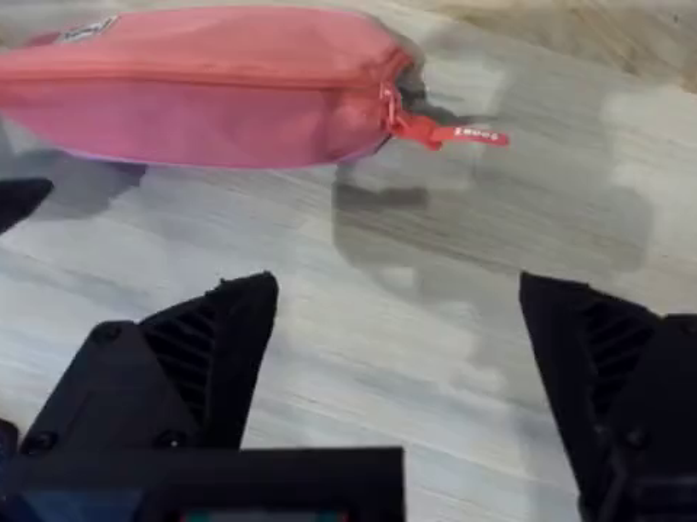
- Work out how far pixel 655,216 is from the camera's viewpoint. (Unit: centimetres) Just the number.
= 30.8
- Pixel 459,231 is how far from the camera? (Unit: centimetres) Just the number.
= 33.4
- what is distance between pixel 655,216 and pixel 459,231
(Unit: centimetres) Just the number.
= 11.9
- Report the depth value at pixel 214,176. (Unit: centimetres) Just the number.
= 35.3
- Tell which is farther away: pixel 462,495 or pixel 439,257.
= pixel 462,495
